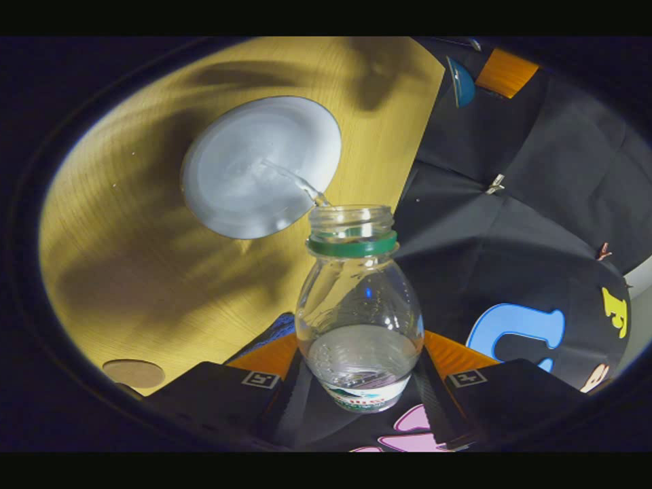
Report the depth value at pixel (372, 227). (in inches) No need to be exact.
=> 3 in
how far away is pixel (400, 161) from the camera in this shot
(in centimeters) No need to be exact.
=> 35 cm
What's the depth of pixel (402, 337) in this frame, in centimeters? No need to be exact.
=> 9 cm
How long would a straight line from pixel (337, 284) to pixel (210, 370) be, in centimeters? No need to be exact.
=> 8 cm
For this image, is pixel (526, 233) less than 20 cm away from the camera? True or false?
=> False
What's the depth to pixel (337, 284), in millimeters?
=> 90 mm
